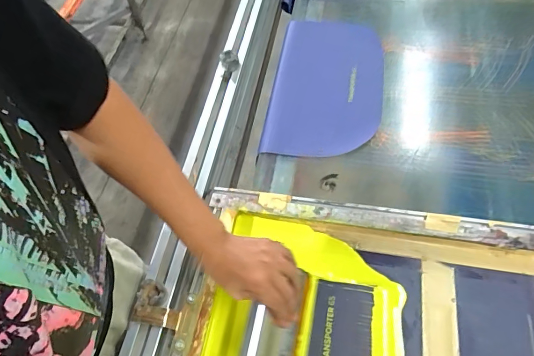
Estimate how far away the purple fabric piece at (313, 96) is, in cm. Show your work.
Edge pixels: (321, 21), (321, 157)
Actual size ~ 35.6 cm
Size in pixels = 157 - 21 = 136 px
Focal length ~ 370 px
Depth = focal length * actual size / size in pixels = 370 * 35.6 / 136 = 96.9 cm
